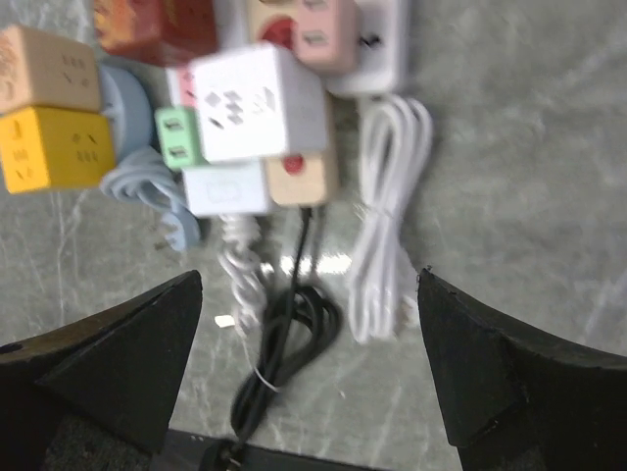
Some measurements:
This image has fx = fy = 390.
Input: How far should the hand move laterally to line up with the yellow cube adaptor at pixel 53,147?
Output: Should be 0.199 metres to the left.
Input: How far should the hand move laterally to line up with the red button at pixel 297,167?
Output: Should be 0.013 metres to the left.
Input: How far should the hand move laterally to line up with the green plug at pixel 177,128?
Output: Should be 0.090 metres to the left.
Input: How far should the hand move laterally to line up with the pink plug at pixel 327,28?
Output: Should be 0.008 metres to the right.
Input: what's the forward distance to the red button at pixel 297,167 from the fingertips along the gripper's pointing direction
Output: Around 0.133 metres forward.
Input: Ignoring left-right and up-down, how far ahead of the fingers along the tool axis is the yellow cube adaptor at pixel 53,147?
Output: Roughly 0.151 metres.
